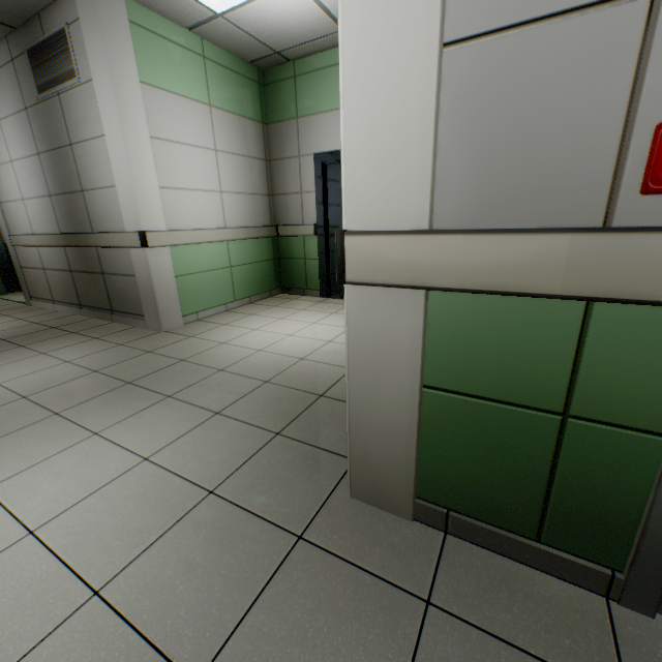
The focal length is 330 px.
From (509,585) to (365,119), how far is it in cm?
158

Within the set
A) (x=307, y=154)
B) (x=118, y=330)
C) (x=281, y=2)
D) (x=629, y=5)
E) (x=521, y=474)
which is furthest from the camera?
(x=307, y=154)

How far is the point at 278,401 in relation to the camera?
2.30m

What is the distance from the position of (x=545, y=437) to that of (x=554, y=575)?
52 centimetres

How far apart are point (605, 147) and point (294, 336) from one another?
120 inches

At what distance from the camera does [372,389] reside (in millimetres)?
1264

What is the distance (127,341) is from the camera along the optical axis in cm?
363

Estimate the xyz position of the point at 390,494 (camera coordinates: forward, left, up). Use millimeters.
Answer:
(1373, -247, -680)

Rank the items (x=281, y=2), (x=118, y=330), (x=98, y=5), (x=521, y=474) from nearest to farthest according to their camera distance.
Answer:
1. (x=521, y=474)
2. (x=98, y=5)
3. (x=281, y=2)
4. (x=118, y=330)

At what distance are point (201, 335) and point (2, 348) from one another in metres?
2.09

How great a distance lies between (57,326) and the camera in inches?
170

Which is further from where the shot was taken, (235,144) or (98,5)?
(235,144)

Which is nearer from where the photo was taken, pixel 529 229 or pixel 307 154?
pixel 529 229

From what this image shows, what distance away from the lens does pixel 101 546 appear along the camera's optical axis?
4.26 ft

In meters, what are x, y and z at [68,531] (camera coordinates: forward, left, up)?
(1.37, 1.09, -0.83)

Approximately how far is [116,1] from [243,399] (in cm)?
390

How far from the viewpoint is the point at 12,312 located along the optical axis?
16.8 ft

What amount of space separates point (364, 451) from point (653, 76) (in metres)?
1.36

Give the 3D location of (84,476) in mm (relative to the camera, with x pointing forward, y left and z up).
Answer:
(1673, 1247, -734)

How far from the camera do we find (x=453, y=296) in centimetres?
105

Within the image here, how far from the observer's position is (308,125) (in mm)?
4723

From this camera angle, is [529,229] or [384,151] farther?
[384,151]

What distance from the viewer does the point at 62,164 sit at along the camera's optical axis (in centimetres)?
398
